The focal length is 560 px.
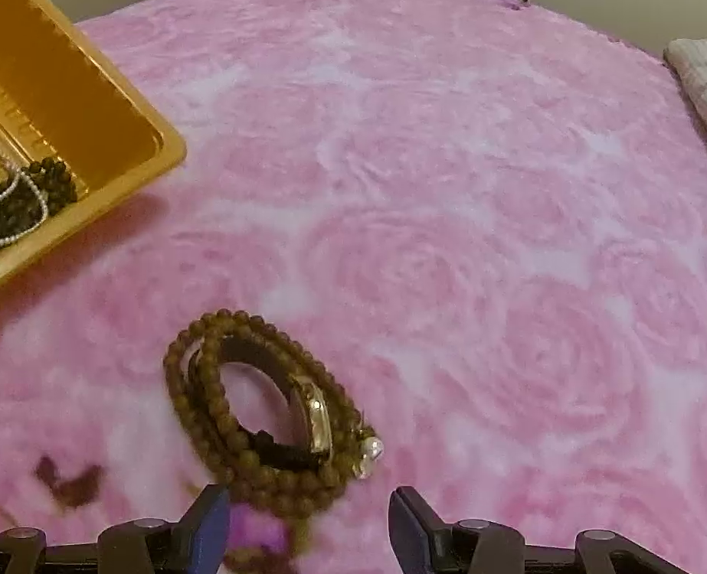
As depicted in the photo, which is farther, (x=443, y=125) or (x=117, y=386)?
(x=443, y=125)

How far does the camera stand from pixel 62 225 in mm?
242

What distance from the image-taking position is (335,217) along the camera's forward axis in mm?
357

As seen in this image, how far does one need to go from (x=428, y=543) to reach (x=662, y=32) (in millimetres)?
2211

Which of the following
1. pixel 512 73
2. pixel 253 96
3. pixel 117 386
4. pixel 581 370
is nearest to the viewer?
pixel 117 386

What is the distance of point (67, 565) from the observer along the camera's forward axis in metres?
0.071

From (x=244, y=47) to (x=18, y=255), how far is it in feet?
1.480

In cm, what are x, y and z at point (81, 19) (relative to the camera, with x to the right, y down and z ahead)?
(-83.2, -88.2, 153.5)

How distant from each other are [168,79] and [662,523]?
517 mm

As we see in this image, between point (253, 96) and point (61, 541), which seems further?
point (253, 96)

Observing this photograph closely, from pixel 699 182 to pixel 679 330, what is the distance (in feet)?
0.987

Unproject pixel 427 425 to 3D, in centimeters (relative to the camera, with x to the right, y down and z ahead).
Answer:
(3.2, 5.8, 23.6)

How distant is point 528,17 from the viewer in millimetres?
992

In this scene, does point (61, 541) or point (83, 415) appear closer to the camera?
point (61, 541)

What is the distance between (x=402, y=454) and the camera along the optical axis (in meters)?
0.222

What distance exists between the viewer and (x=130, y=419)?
209 millimetres

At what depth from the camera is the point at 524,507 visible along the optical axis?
21.0 centimetres

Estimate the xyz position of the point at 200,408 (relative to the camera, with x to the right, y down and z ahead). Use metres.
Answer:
(-0.059, 0.047, 0.214)

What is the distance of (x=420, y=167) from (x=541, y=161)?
128mm

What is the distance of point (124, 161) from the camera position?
1.040 ft

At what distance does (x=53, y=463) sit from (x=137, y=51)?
0.494 m

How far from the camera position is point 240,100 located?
1.575ft

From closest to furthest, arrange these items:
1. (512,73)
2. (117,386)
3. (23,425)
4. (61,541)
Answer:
1. (61,541)
2. (23,425)
3. (117,386)
4. (512,73)
